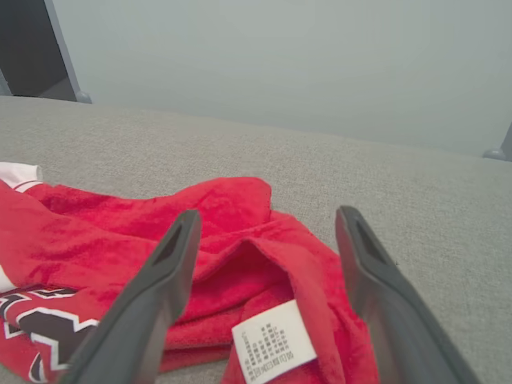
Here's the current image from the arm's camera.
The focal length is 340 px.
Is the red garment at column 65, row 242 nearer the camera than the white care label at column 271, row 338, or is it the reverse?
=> The white care label
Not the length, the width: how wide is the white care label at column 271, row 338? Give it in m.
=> Approx. 0.031m
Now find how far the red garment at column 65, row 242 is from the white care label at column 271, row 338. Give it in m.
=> Approx. 0.146m
